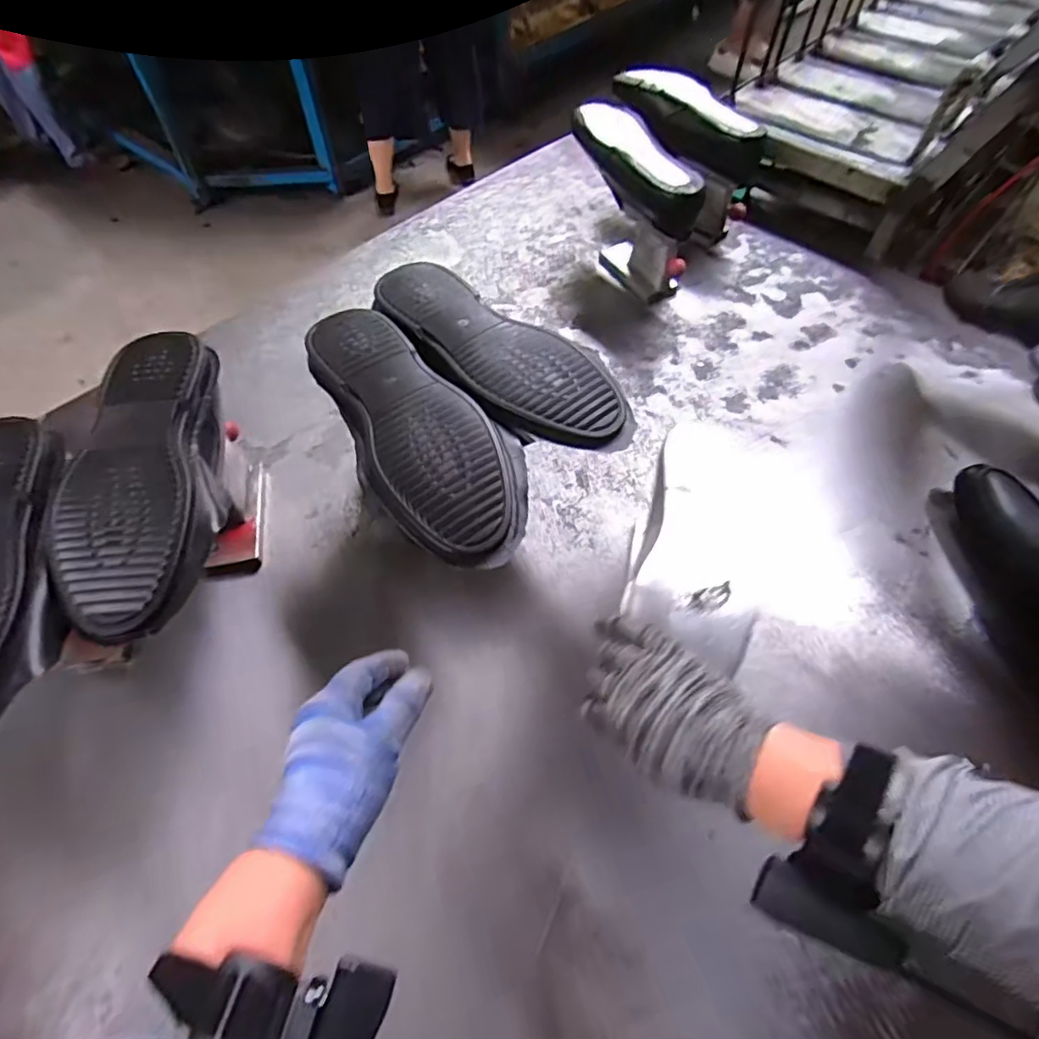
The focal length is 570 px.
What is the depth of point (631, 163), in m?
0.782
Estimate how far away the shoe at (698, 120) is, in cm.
91.5
